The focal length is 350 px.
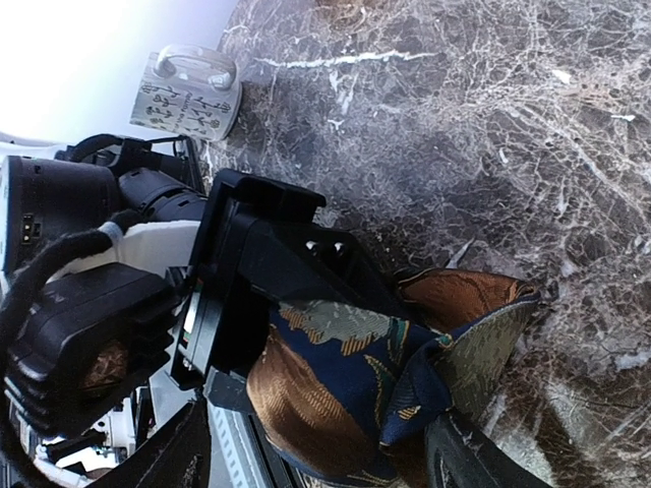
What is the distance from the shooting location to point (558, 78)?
0.098 m

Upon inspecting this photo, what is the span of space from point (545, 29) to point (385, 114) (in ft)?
0.313

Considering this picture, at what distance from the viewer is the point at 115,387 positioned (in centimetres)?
8.0

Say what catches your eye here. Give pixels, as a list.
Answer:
- tie (346, 376)

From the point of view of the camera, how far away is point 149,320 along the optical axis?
3.30 inches

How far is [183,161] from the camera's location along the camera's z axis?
519 millimetres

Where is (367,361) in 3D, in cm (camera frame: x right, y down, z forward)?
(1.4, 3.1, 8.8)

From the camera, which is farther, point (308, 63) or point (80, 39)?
point (80, 39)

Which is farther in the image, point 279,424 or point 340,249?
point 340,249

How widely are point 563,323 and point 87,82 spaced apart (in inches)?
30.17

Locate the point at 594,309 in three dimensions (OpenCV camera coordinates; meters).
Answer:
(0.088, 0.021, 0.084)

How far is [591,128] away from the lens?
88mm

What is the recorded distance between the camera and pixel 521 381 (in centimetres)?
10.1

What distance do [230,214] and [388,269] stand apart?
0.079m

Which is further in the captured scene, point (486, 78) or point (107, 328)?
point (486, 78)

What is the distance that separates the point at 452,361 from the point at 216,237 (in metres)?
0.094

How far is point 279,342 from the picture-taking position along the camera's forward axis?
0.347 feet

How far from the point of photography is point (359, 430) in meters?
0.087
